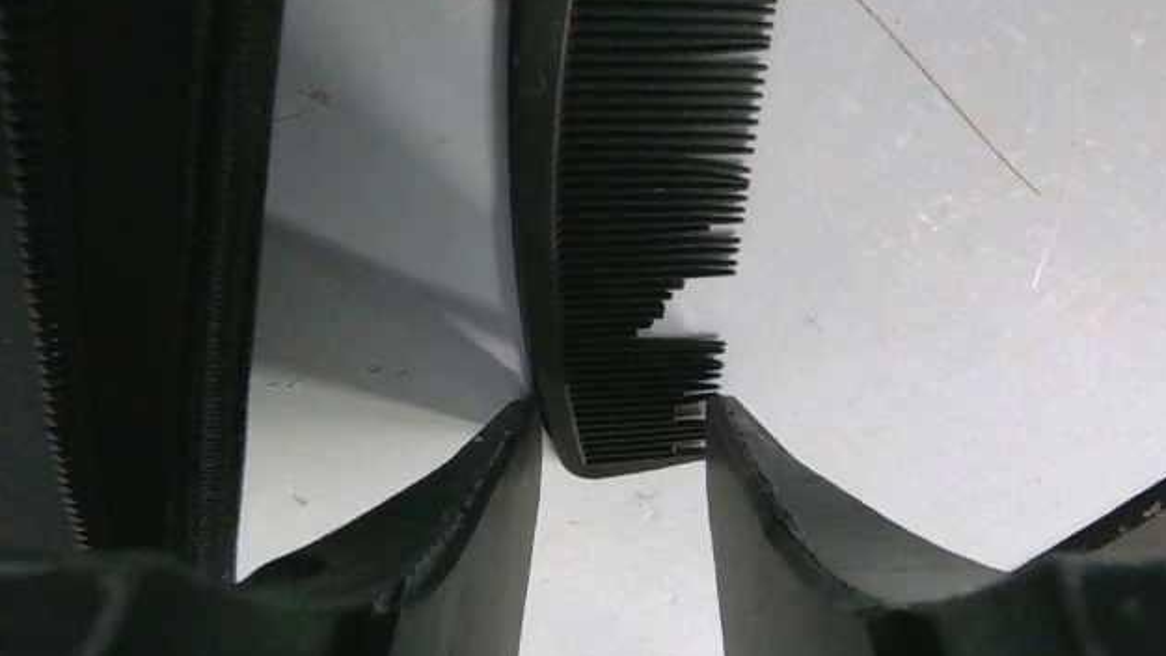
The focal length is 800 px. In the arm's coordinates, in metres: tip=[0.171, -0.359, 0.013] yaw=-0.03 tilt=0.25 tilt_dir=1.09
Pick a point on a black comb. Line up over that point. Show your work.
Black comb: pixel (643, 13)
Where the gripper would land: (620, 407)
Gap right in the image ~ 0.004 m
Gap up in the image ~ 0.073 m
Image right, in the arm's axes = (cos(yaw), sin(yaw)) = (cos(-0.03), sin(-0.03)) = (1.000, -0.030)
Image up, in the arm's axes = (-sin(yaw), cos(yaw)) = (0.030, 1.000)
Move = gap right * image right + gap up * image up = 0.004 * (1.000, -0.030) + 0.073 * (0.030, 1.000) = (0.006, 0.073) m
New position = tip + move = (0.171, -0.359) + (0.006, 0.073) = (0.177, -0.286) m
Length of the move = sqrt(0.006**2 + 0.073**2) = 0.073 m
Lined up already (within 0.02 m)? 0.073 >= 0.02, so no
